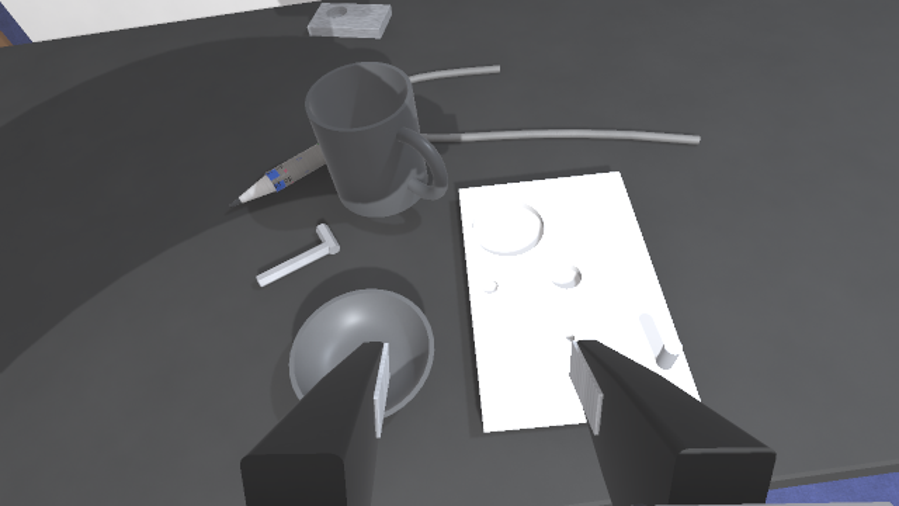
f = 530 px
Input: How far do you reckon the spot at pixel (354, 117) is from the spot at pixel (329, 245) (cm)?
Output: Approx. 10.4 cm.
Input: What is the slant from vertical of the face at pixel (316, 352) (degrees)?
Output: Approx. 43 deg.
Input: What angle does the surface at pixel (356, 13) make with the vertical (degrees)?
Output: Approx. 90 deg.
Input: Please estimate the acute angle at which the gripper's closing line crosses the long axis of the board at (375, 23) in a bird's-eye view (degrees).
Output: Approx. 13 deg.
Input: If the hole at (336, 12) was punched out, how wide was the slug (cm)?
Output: Approx. 2.3 cm.
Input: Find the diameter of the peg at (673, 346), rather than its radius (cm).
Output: Approx. 0.9 cm.
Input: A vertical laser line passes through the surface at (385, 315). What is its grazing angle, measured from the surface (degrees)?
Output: Approx. 44 deg.
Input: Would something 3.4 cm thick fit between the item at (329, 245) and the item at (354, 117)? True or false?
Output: False.
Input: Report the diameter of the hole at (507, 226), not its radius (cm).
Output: Approx. 5.1 cm.
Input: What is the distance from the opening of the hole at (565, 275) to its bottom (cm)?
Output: Approx. 0.6 cm.
